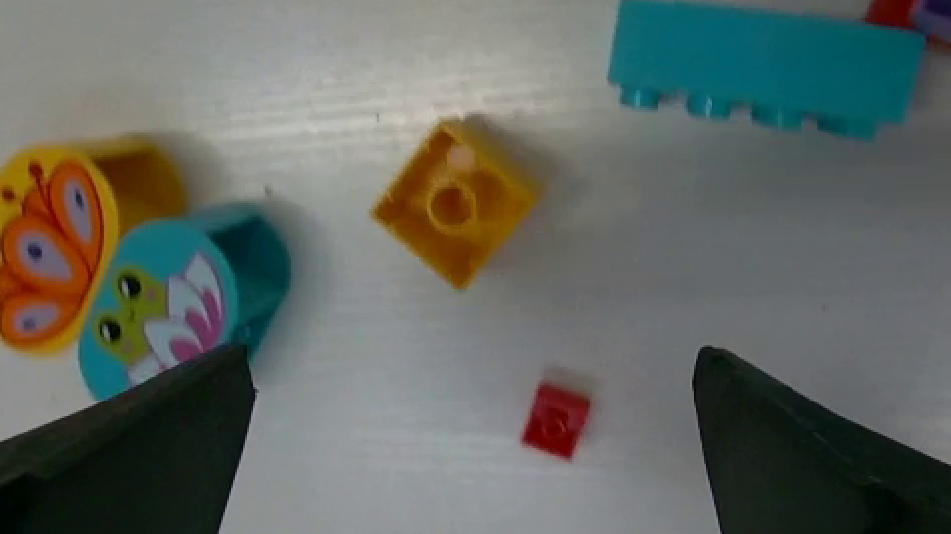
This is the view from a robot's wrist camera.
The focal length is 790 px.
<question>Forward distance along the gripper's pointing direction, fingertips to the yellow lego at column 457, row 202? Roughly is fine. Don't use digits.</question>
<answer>Sixty-two millimetres</answer>
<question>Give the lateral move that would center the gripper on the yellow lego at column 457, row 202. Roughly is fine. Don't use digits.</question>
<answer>Six millimetres left</answer>
